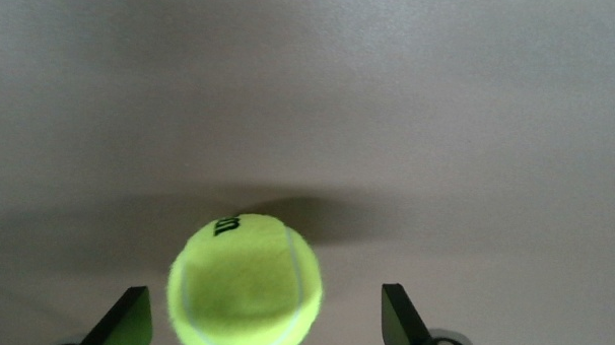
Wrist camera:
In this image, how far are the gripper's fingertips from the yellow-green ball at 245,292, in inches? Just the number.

0.5

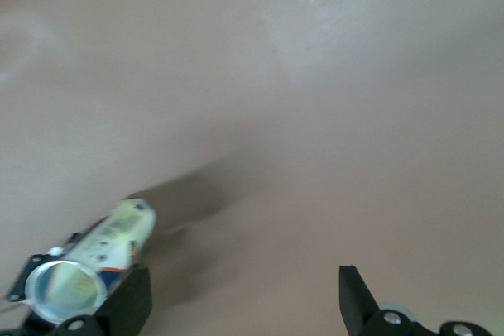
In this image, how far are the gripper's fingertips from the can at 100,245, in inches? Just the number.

11.1

